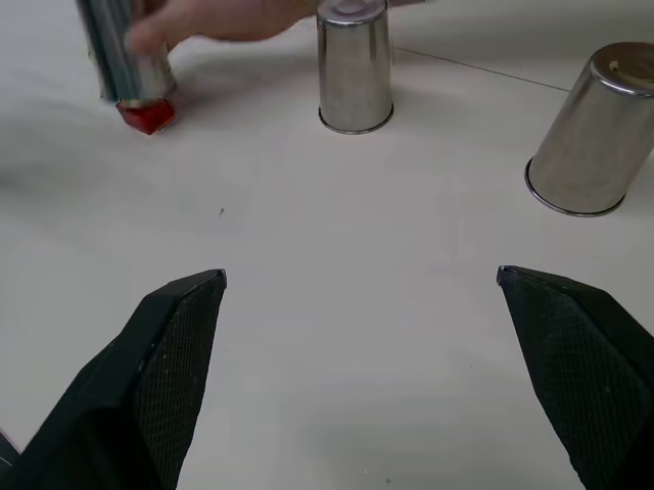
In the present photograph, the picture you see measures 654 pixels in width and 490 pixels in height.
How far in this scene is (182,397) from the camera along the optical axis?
73 mm

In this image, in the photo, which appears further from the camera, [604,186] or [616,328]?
[604,186]

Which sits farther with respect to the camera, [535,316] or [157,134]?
[157,134]

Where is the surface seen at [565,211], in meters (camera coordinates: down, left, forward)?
(-0.021, -0.154, 0.253)

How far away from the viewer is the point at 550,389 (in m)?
0.079

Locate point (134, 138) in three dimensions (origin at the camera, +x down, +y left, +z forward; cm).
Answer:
(-8.6, 15.1, 32.4)

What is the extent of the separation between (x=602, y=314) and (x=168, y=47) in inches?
12.59

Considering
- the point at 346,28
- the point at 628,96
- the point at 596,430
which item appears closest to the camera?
the point at 596,430

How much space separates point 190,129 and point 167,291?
0.905 feet

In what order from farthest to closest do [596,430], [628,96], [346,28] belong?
[346,28] → [628,96] → [596,430]

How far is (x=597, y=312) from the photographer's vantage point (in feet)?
0.232

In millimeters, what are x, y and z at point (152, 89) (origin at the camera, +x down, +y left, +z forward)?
(-120, 130, 309)

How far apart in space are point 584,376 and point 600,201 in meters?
0.221

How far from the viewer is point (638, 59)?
0.203 m

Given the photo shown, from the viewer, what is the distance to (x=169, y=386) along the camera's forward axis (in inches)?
2.66

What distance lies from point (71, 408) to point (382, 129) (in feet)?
0.946

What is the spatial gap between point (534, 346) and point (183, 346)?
72 mm

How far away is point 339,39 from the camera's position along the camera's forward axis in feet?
0.857

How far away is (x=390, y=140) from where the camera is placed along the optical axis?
0.302 meters

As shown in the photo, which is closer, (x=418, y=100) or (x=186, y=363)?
(x=186, y=363)

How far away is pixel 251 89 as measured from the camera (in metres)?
0.347

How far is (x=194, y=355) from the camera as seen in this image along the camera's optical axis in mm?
79
